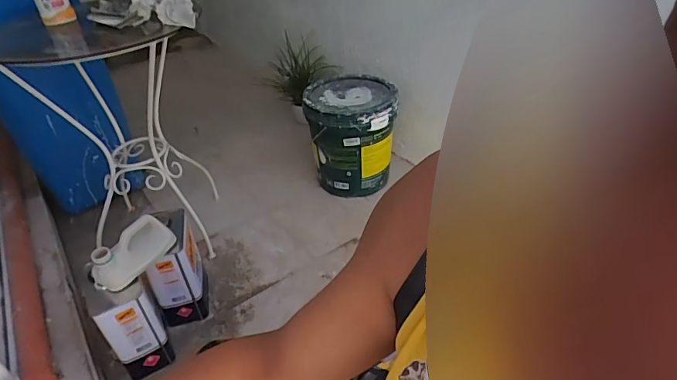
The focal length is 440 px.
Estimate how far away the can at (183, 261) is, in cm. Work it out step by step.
Edge pixels: (156, 211), (193, 322)
Real size ≈ 29.4 cm
Size in pixels = √((193 − 156)² + (322 − 211)²) = 117 px
Distance = focal length × real size ÷ size in pixels = 440 × 29.4 ÷ 117 = 110.6 cm
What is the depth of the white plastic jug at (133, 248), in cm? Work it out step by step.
Edge pixels: (95, 285), (166, 225)
Real size ≈ 19.8 cm
Size in pixels = √((166 − 95)² + (285 − 225)²) = 93 px
Distance = focal length × real size ÷ size in pixels = 440 × 19.8 ÷ 93 = 93.7 cm
